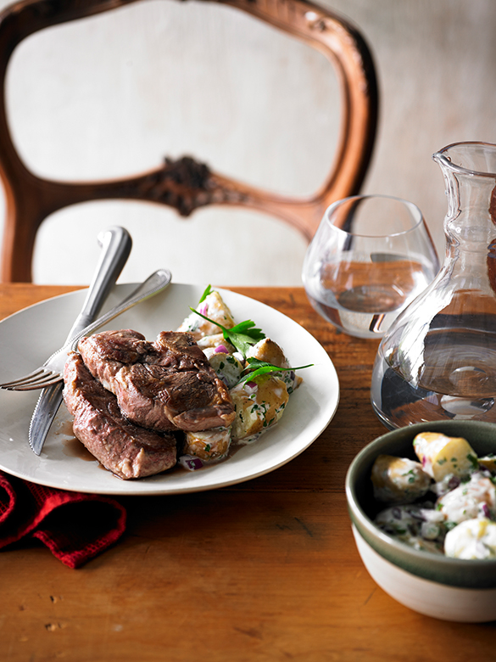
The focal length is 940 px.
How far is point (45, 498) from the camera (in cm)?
61.3
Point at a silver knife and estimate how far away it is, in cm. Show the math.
Pixel: (88, 314)
Endpoints: (32, 448), (122, 227)
Size in pixels = sqrt((122 - 32)^2 + (448 - 227)^2) = 239 px
Actual size: about 20.4 cm
Distance = focal length * actual size / size in pixels = 940 * 20.4 / 239 = 80.2 cm
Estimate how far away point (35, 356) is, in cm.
74.6
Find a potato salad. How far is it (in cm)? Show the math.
Pixel: (242, 378)
Endpoints: (216, 291), (238, 444)
Size in pixels = sqrt((238 - 216)^2 + (444 - 291)^2) = 155 px
Actual size: about 11.3 cm
Distance = focal length * actual size / size in pixels = 940 * 11.3 / 155 = 68.5 cm
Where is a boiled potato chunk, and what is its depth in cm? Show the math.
Pixel: (258, 406)
Endpoints: (232, 438), (279, 378)
Size in pixels = sqrt((279 - 232)^2 + (438 - 378)^2) = 76 px
Actual size: about 5.3 cm
Distance = focal length * actual size / size in pixels = 940 * 5.3 / 76 = 65.6 cm
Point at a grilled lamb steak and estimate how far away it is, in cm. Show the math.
Pixel: (159, 380)
Endpoints: (80, 341), (234, 416)
Size in pixels = sqrt((234 - 80)^2 + (416 - 341)^2) = 171 px
Actual size: about 11.9 cm
Distance = focal length * actual size / size in pixels = 940 * 11.9 / 171 = 65.4 cm
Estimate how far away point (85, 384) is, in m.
0.660
